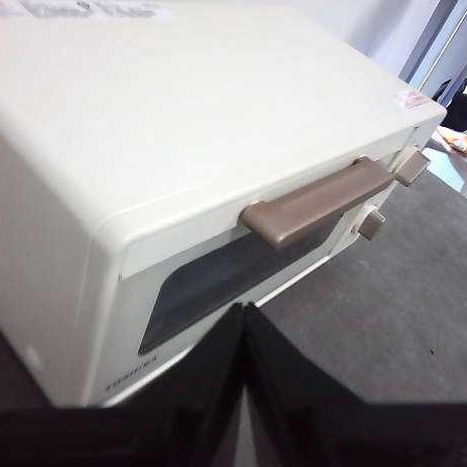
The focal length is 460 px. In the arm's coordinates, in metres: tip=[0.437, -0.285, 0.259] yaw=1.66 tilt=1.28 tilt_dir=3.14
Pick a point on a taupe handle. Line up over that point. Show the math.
Taupe handle: at (281, 220)
Where the gripper would land: (212, 405)
Offset right in the picture ~ 0.032 m
Offset up in the picture ~ 0.111 m
Picture right, in the arm's axes = (cos(yaw), sin(yaw)) = (cos(1.66), sin(1.66)) = (-0.089, 0.996)
Picture up, in the arm's axes = (-sin(yaw), cos(yaw)) = (-0.996, -0.089)
Move = offset right * picture right + offset up * picture up = 0.032 * (-0.089, 0.996) + 0.111 * (-0.996, -0.089) = (-0.113, 0.022) m
New position = tip + move = (0.437, -0.285) + (-0.113, 0.022) = (0.324, -0.263) m
Distance to move = sqrt((-0.113)**2 + 0.022**2) = 0.115 m
Lined up to begin with (within 0.02 m)? 0.115 >= 0.02, so no
